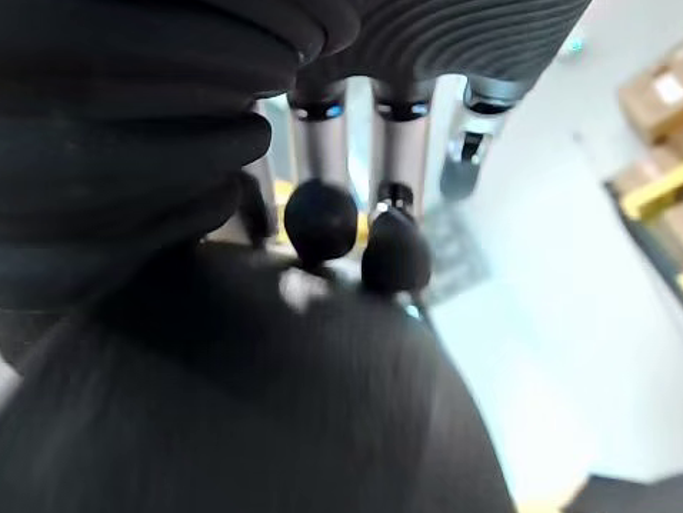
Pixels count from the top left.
3D distance between the spot at x=352, y=463 and the spot at x=385, y=267 = 6.5 centimeters.
the spot at x=46, y=239 camera distance = 6.4 centimeters.
closer to camera (the spot at x=385, y=267 vs the spot at x=132, y=267) = The spot at x=132, y=267.
measured distance the spot at x=355, y=467 to the spot at x=396, y=22 = 8.2 centimeters.
straight-line distance the spot at x=132, y=267 to the spot at x=372, y=283 = 6.8 centimeters.
closer to camera (the spot at x=352, y=463 vs the spot at x=372, y=283) = The spot at x=352, y=463.
